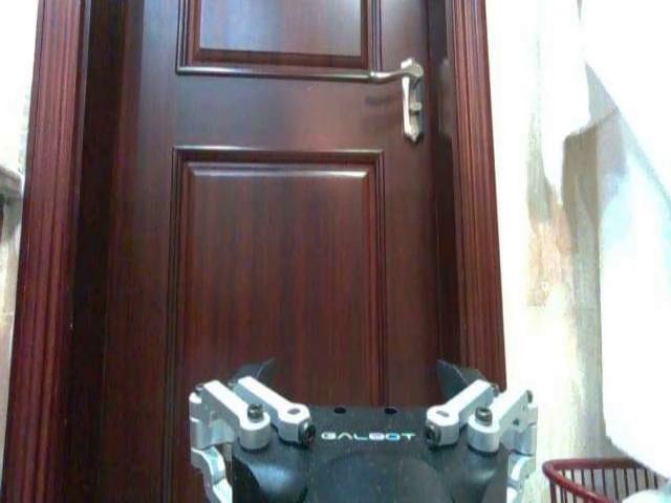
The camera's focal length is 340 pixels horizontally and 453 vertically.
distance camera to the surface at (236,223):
0.702 m
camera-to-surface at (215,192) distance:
0.704 m
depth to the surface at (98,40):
0.640 m
